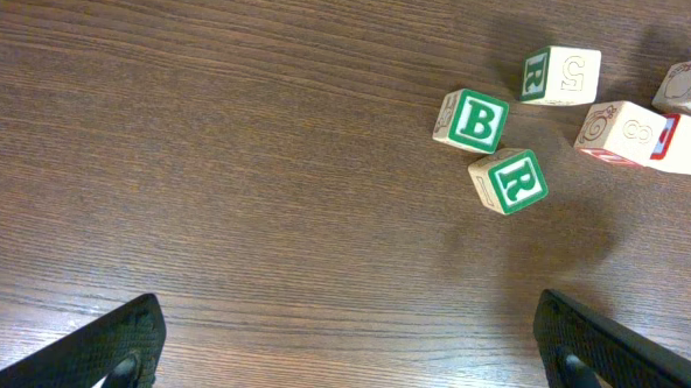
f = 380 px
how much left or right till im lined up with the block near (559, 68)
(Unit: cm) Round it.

right: 12 cm

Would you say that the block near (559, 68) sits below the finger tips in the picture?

no

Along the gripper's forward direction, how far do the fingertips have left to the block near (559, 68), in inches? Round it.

approximately 6 in

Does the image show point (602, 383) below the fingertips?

yes

